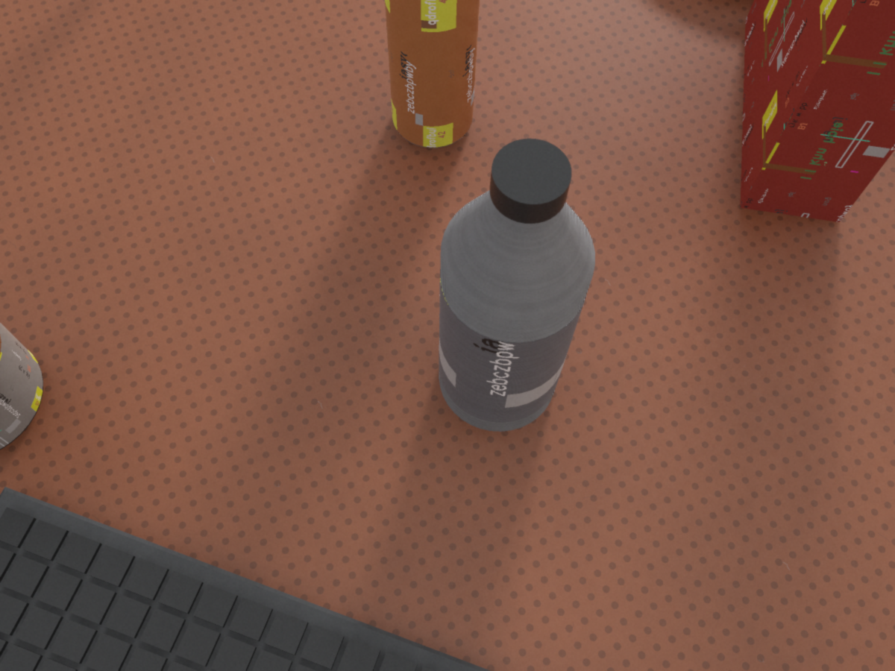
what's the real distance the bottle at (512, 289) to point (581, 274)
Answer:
approximately 32 mm
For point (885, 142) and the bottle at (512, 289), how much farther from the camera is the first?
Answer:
approximately 125 mm
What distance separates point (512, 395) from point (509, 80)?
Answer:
approximately 259 mm
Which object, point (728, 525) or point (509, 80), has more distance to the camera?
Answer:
point (509, 80)
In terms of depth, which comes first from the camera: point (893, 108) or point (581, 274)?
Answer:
point (581, 274)
